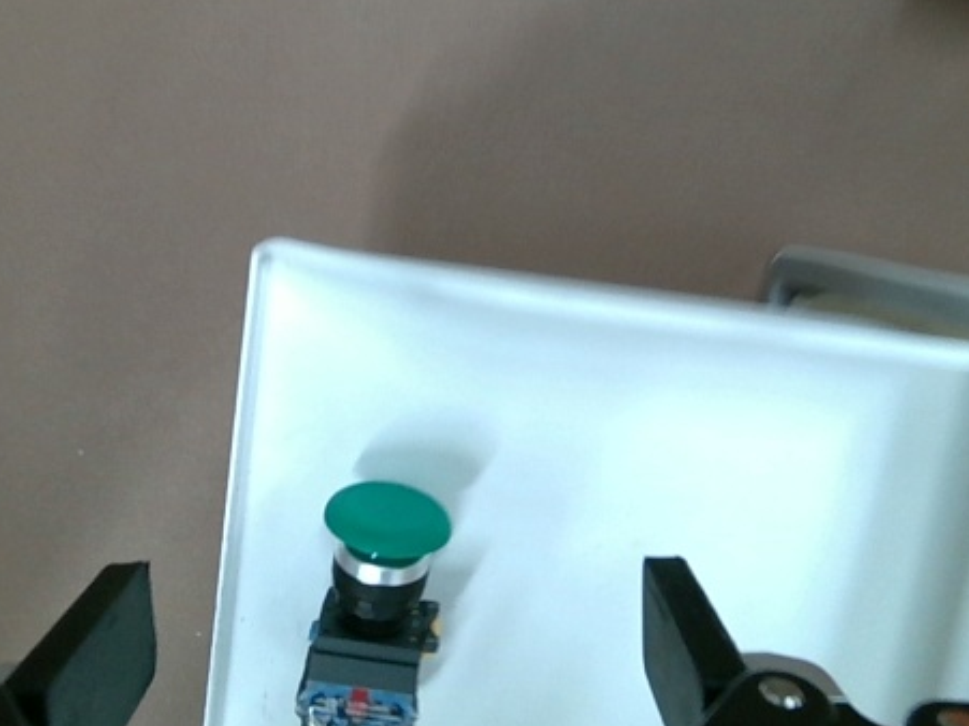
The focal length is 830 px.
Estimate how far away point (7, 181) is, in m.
0.33
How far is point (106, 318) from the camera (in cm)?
34.0
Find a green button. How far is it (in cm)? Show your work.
Position in the image: (392, 525)
Endpoints: (325, 524), (450, 524)
Size in pixels = 450 - 325 = 125 px
Real size ≈ 3.7 cm
Depth = focal length · real size / size in pixels = 830 · 3.7 / 125 = 24.6 cm
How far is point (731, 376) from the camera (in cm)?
25.6
